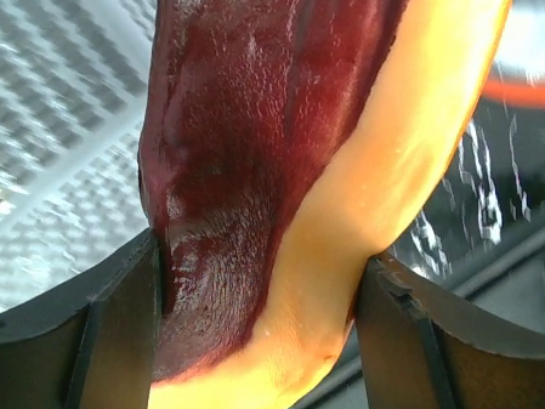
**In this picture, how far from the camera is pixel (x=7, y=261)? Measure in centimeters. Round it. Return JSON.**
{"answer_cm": 26}

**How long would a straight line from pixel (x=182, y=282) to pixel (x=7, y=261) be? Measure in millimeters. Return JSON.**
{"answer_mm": 182}

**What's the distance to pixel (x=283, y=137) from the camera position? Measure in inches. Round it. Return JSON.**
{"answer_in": 4}

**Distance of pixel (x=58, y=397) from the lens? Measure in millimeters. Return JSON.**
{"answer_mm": 69}

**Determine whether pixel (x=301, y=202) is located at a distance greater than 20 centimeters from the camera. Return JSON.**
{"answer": false}

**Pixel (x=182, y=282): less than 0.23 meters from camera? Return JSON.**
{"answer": true}

